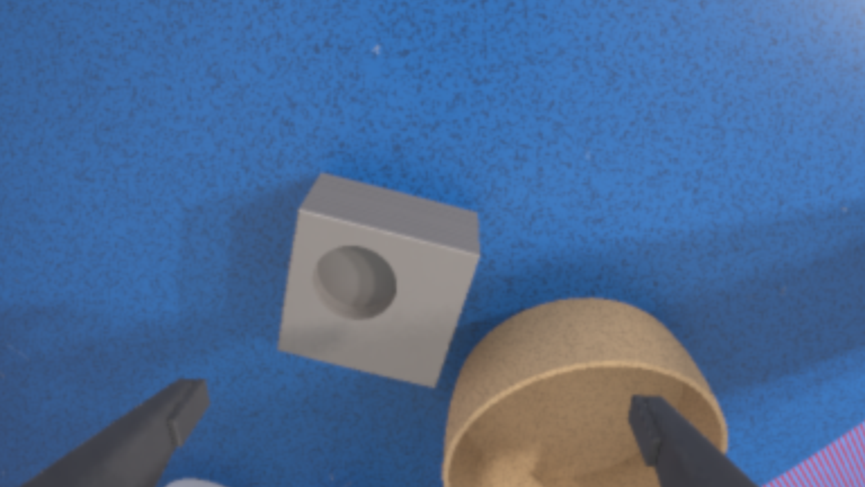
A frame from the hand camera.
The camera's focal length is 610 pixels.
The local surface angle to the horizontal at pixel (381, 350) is 0°.
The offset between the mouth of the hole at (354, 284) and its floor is 9 millimeters.
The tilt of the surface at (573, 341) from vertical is 2°.
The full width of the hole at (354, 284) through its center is 30 millimeters.
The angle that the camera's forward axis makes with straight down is 27°.
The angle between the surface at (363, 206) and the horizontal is 90°.
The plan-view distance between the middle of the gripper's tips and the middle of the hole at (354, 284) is 31 millimeters.
